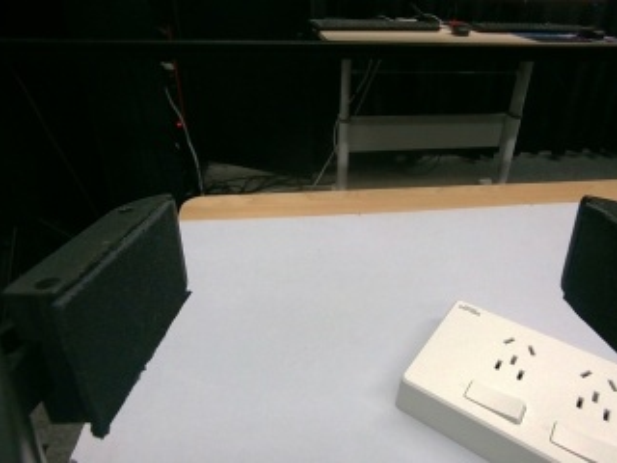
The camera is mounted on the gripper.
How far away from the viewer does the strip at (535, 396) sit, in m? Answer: 0.221
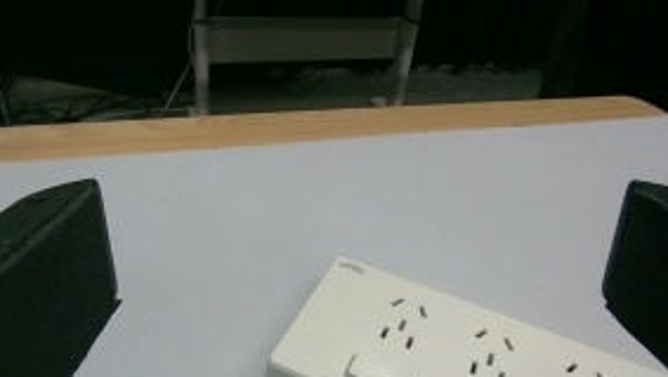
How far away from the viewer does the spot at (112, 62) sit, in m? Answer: 1.890
